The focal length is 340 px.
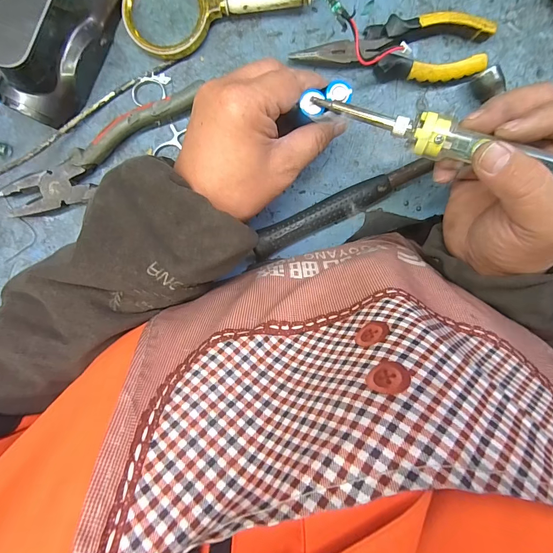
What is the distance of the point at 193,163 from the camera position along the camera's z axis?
0.22m

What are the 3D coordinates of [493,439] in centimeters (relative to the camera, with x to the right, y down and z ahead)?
(7.6, 5.6, 12.3)

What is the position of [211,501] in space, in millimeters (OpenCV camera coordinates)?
(-24, 83, 134)

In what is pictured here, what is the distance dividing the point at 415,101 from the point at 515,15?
108mm

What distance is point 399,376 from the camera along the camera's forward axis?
0.455 feet

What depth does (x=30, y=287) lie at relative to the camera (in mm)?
231

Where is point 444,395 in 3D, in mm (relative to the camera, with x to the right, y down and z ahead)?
(64, 44, 132)

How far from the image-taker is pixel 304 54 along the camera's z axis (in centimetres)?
26.5

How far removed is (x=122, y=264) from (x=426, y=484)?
0.19 metres

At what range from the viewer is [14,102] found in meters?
0.26

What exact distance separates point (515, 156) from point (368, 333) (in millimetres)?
125

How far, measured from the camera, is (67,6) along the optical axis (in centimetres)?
23.3

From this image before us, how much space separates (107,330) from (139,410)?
0.09 meters

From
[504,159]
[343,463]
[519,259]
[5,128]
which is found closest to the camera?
[343,463]

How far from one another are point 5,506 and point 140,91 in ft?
0.93

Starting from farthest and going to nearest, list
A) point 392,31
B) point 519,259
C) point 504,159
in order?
1. point 392,31
2. point 519,259
3. point 504,159

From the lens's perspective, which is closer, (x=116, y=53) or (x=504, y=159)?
(x=504, y=159)

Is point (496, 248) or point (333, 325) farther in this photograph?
point (496, 248)

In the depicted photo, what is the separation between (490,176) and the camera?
0.602ft

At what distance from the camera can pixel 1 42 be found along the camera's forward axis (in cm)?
22.4

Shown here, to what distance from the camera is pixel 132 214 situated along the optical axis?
0.704 ft

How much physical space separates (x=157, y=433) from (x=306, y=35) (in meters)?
0.31

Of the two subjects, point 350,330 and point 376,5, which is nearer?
point 350,330
